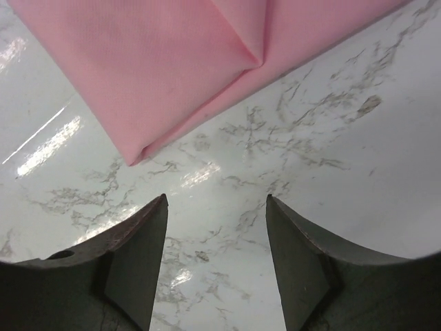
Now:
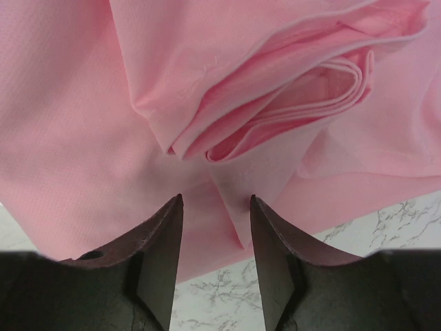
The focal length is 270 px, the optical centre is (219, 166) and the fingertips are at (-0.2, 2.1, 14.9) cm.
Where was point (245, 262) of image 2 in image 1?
[276, 91]
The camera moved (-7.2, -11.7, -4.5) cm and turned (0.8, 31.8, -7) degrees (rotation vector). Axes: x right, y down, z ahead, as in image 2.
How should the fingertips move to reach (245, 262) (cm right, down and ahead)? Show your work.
In image 1: (276, 91)
Lens distortion: small
Without the rotation = (276, 91) rotated by (-0.8, -31.8, 7) degrees = (131, 91)
Parallax in y = 91 - 262 = -171 px
Pixels from centre = 91 - 166 = -75 px
Depth = (focal length × move down - pixels from centre × move ahead) / parallax = (270 × (-11.7) - (-75) × (-4.5)) / (-171) = (-3159 - 337.5) / (-171) = -3496.5 / (-171) = 20.4 cm
Right of the camera = (x - centre x) × depth / focal length = (245 - 219) × 20.4 / 270 = 2.0 cm
Down from the camera = (y - centre y) × depth / focal length = (262 - 166) × 20.4 / 270 = 7.3 cm
Offset = (right, down, depth) - fingertips = (2.0, 7.3, 20.4) - (-0.2, 2.1, 14.9) = (2.2, 5.2, 5.5) cm
Between the fingers? no
